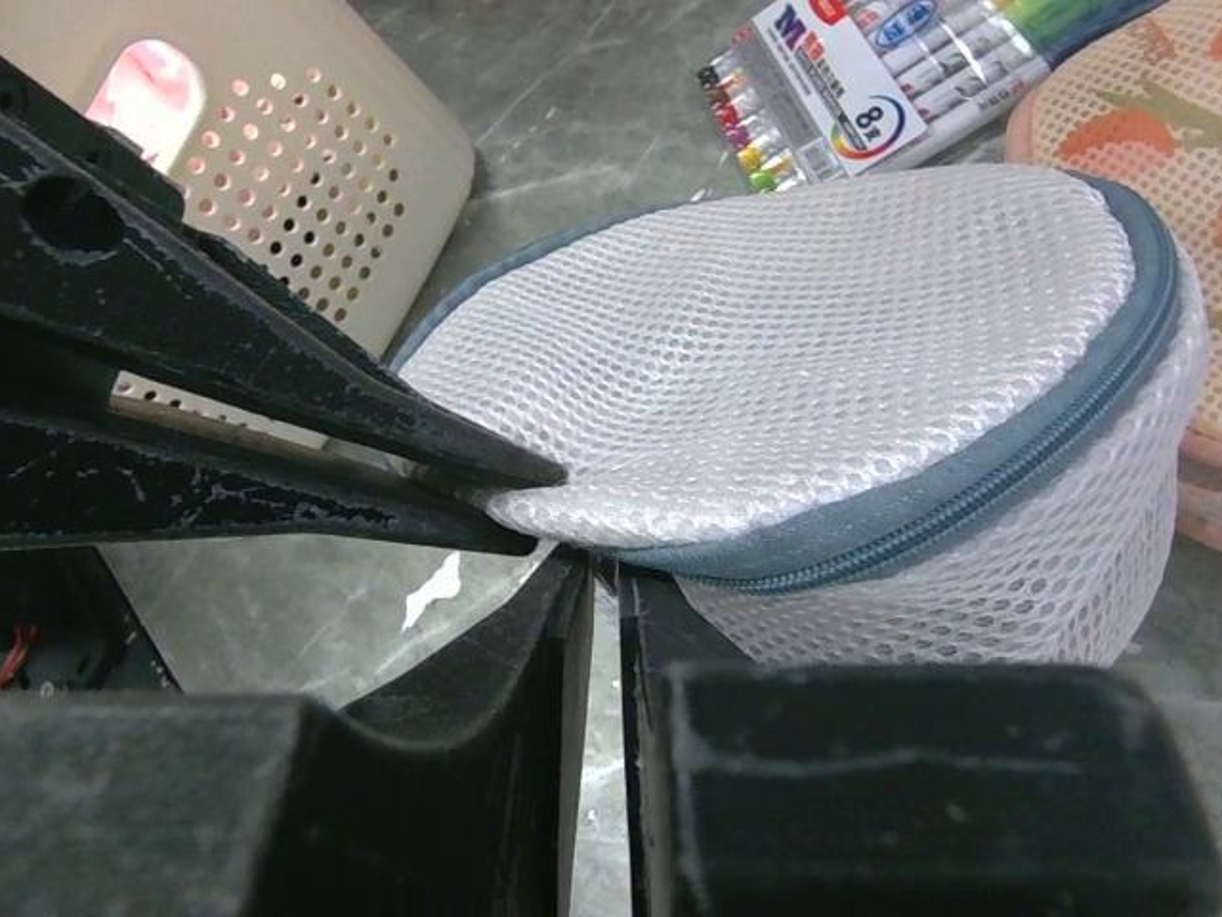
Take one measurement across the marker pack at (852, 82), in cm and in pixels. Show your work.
Actual span ≈ 13.2 cm
Edge pixels: (711, 106), (1086, 43)
Apparent span = √((1086 - 711)² + (106 - 43)²) = 380 px
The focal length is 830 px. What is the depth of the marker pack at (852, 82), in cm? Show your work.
Depth = focal length × actual span / apparent span = 830 × 13.2 / 380 = 28.8 cm
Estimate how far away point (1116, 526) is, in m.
0.13
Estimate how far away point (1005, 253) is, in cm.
15.0
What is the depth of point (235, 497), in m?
0.10
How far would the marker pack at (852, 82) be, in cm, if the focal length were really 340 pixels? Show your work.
Depth = focal length × actual span / apparent span = 340 × 13.2 / 380 = 11.8 cm
